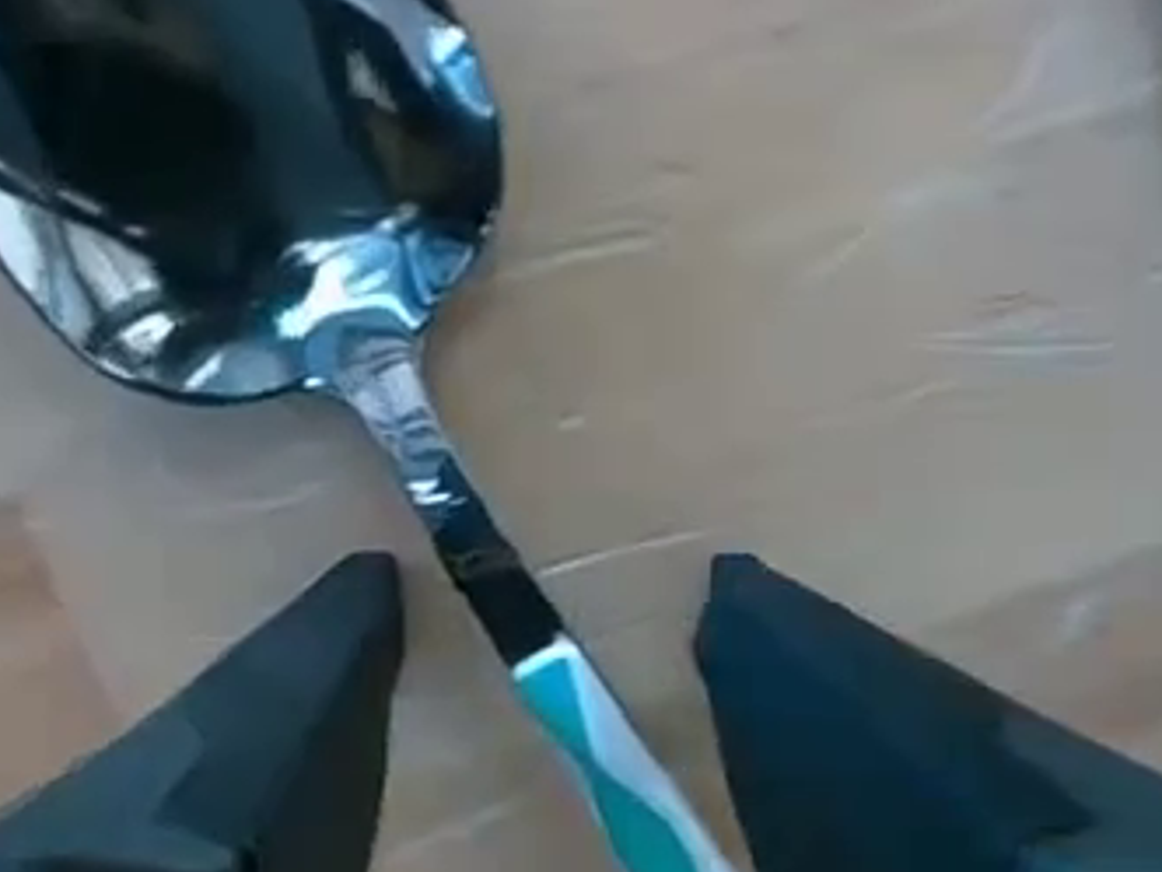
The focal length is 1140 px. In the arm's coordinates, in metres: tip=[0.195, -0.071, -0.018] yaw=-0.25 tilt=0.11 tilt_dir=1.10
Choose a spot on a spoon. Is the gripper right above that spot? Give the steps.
Spoon: at (225, 148)
Spot straight below the gripper: (543, 601)
Offset right in the picture ≈ -0.026 m
Offset up in the picture ≈ 0.043 m
Picture right, in the arm's axes = (cos(yaw), sin(yaw)) = (cos(-0.25), sin(-0.25)) = (0.969, -0.247)
Picture up, in the arm's axes = (-sin(yaw), cos(yaw)) = (0.247, 0.969)
Move = offset right × picture right + offset up × picture up = -0.026 × (0.969, -0.247) + 0.043 × (0.247, 0.969) = (-0.015, 0.048) m
Goal = tip + move = (0.195, -0.071) + (-0.015, 0.048) = (0.180, -0.023) m
Distance to move = √((-0.015)² + 0.048²) = 0.050 m
Lined up (within 0.02 m)? 0.050 ≥ 0.02, so no
